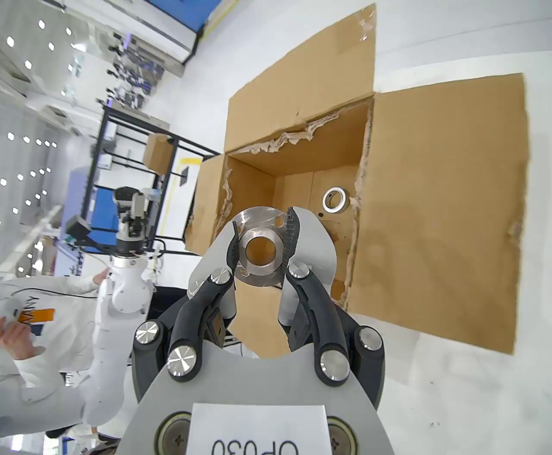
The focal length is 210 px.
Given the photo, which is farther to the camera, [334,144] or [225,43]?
[225,43]

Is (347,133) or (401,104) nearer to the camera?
(401,104)

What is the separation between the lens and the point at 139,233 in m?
0.441

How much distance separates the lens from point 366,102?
8.52 inches

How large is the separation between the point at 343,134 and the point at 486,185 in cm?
18.3

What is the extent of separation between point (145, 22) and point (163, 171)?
3898 millimetres

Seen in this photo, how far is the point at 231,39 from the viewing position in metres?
2.647

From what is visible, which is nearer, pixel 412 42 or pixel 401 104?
pixel 401 104

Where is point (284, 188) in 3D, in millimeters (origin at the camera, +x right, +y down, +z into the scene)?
(47, -76, 521)

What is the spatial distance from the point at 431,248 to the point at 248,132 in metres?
0.328

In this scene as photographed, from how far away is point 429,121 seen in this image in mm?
178

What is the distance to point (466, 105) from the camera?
0.160m

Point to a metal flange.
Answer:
(259,272)

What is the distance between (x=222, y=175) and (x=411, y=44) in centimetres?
126.3

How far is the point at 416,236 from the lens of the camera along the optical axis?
0.175 metres

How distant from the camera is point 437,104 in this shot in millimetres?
175

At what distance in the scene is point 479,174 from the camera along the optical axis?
0.499 ft

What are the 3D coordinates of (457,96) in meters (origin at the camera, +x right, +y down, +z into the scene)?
(0.172, -0.109, 0.165)
